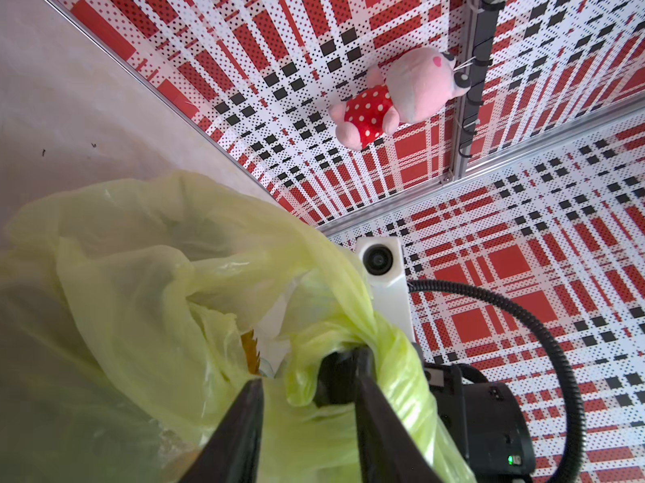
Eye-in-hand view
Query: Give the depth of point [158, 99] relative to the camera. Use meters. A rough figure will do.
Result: 0.37 meters.
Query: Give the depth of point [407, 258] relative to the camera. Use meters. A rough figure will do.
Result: 0.82 meters.
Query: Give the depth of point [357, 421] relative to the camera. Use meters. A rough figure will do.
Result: 0.09 meters.
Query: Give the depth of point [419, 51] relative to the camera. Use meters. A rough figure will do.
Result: 0.40 meters.
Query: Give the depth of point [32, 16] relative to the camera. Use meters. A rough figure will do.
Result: 0.23 meters.
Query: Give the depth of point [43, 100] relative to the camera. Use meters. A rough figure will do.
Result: 0.22 meters.
